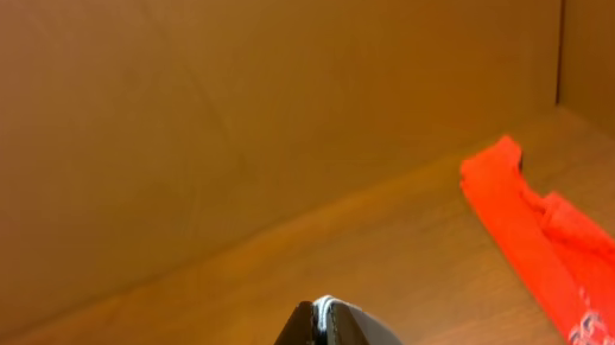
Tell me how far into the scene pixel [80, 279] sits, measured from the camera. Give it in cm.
Estimated at 89.3cm.
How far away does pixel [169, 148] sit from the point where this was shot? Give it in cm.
Roughly 72.8cm from the viewpoint.
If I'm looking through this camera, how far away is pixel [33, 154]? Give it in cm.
Approximately 68.7cm.
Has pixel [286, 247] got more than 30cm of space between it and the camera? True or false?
True
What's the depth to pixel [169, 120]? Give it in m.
It's roughly 0.693m from the lens.
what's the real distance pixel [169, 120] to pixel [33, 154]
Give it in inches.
My estimate is 9.5in.
